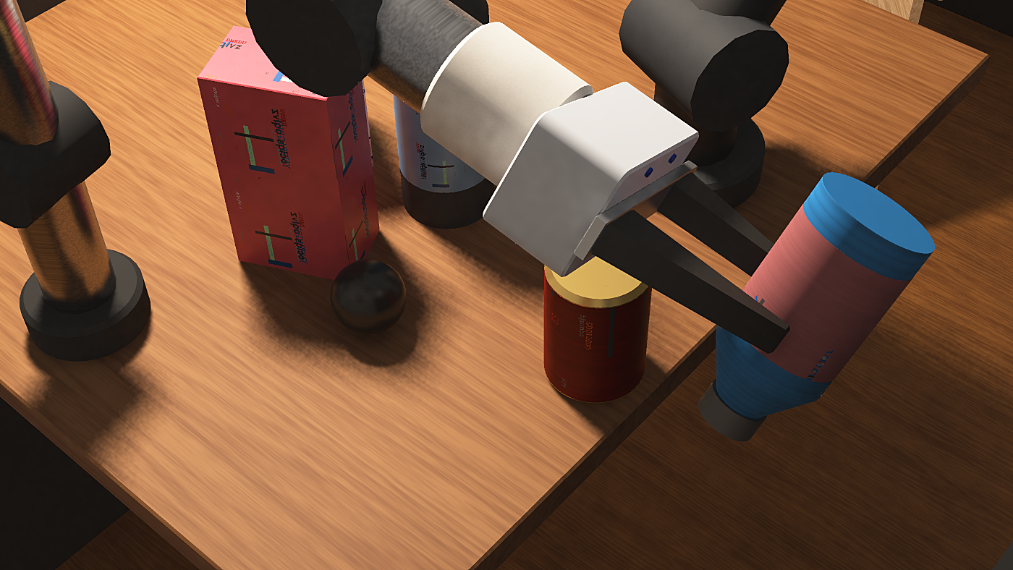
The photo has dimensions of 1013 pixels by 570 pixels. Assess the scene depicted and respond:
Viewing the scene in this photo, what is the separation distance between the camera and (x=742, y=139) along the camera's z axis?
112.4 centimetres

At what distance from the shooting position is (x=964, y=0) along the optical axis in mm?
2493

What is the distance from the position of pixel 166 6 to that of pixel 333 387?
51.5 centimetres

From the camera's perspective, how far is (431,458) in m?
0.952

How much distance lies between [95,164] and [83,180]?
1.7cm

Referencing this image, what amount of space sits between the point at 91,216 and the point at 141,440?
0.162 m

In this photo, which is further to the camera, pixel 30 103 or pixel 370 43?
pixel 30 103

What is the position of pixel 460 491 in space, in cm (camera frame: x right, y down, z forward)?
(-3.1, 14.1, 93.3)

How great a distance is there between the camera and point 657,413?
75.00 inches

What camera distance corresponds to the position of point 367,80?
124.0cm

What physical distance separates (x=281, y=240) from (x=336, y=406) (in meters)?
0.149

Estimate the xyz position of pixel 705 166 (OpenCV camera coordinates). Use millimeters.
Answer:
(160, -96, 1102)

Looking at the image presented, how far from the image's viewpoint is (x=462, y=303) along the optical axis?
1.052 meters

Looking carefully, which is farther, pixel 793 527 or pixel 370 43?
pixel 793 527

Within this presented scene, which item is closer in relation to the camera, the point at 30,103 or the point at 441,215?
the point at 30,103

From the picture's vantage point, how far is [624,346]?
36.97 inches

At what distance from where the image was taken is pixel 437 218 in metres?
1.100
